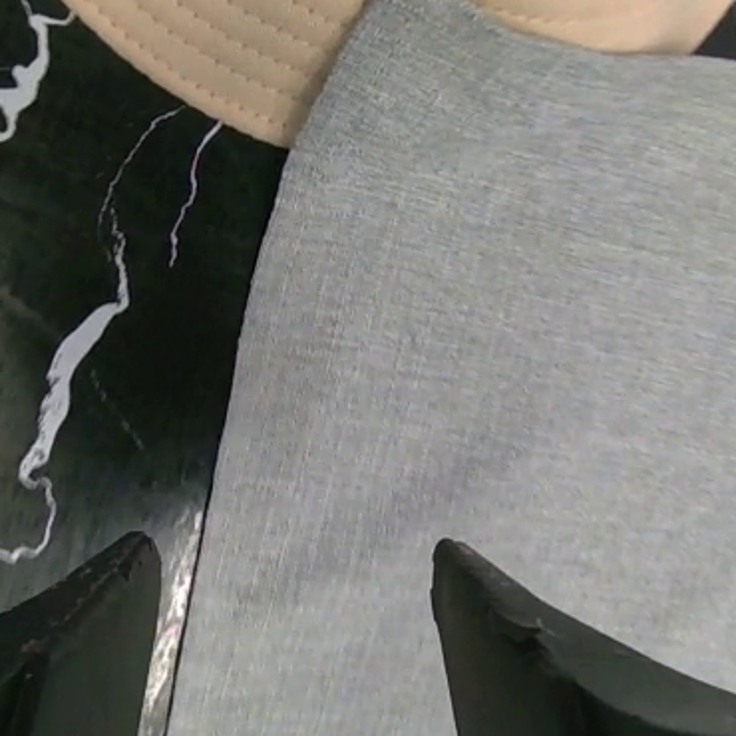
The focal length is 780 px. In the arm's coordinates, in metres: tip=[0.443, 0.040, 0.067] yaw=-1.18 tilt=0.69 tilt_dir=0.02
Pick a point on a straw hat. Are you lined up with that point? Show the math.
Straw hat: pixel (239, 42)
Where the gripper would land if it went straight down: (239, 482)
Gap right in the picture: about -0.002 m
Gap up in the picture: about 0.103 m
Picture right, in the arm's axes = (cos(yaw), sin(yaw)) = (cos(-1.18), sin(-1.18)) = (0.381, -0.925)
Picture up, in the arm's axes = (-sin(yaw), cos(yaw)) = (0.925, 0.381)
Move = gap right * picture right + gap up * picture up = -0.002 * (0.381, -0.925) + 0.103 * (0.925, 0.381) = (0.095, 0.041) m
New position = tip + move = (0.443, 0.040) + (0.095, 0.041) = (0.538, 0.081) m
Distance to move = sqrt(0.095^2 + 0.041^2) = 0.103 m
Lined up (within 0.02 m)? 0.103 >= 0.02, so no
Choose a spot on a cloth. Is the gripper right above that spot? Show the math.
Cloth: pixel (597, 315)
Where the gripper would land if it went straight down: (239, 482)
Gap right in the picture: about 0.104 m
Gap up in the picture: about 0.043 m
Picture right, in the arm's axes = (cos(yaw), sin(yaw)) = (cos(-1.18), sin(-1.18)) = (0.381, -0.925)
Picture up, in the arm's axes = (-sin(yaw), cos(yaw)) = (0.925, 0.381)
Move = gap right * picture right + gap up * picture up = 0.104 * (0.381, -0.925) + 0.043 * (0.925, 0.381) = (0.079, -0.080) m
New position = tip + move = (0.443, 0.040) + (0.079, -0.080) = (0.522, -0.040) m
Distance to move = sqrt(0.079^2 + (-0.080)^2) = 0.112 m
Lined up (within 0.02 m)? 0.112 >= 0.02, so no
